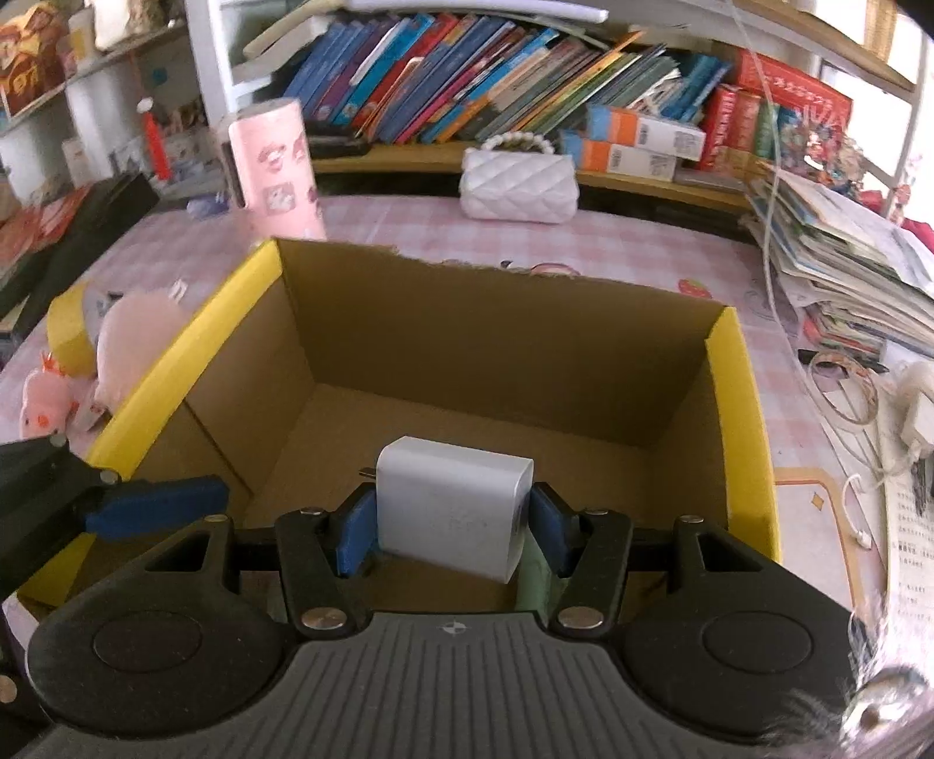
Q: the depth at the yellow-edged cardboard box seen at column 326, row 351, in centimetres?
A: roughly 26.6 centimetres
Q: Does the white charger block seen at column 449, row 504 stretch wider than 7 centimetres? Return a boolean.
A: false
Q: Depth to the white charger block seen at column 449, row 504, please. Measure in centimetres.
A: roughly 11.5 centimetres
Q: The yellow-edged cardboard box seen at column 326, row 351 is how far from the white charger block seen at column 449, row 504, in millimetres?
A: roughly 179 millimetres
